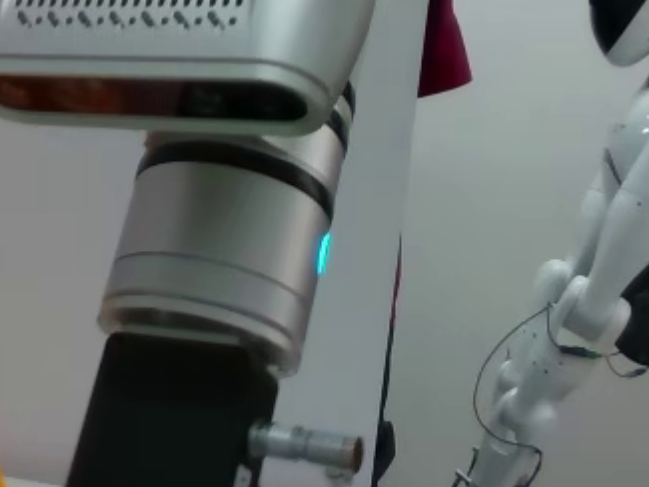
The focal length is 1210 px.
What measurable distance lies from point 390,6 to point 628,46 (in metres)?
1.375

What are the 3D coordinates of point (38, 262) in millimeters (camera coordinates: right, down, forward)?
(-203, 14, 853)

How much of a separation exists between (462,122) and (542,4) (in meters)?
0.286

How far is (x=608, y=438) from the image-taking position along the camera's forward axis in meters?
2.299

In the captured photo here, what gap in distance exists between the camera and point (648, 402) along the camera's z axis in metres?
2.241

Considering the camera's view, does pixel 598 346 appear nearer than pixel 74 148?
No

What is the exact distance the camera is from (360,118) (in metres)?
0.841

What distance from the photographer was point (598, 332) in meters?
1.918

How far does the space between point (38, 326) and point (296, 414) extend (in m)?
0.192

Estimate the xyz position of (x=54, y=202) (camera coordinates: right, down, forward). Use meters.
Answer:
(-0.191, -0.029, 0.852)

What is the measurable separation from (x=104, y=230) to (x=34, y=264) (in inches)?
2.21

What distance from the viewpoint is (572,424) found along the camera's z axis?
2362 mm

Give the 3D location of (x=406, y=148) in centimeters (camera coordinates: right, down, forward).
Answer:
(5.6, -6.5, 84.3)

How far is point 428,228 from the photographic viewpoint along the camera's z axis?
2.506 metres

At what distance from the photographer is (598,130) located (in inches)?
97.88

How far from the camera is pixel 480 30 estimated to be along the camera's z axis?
2500mm

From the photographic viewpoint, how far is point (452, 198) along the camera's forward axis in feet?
8.211

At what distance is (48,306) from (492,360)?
4.487 ft

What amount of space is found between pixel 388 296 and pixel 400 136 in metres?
0.111
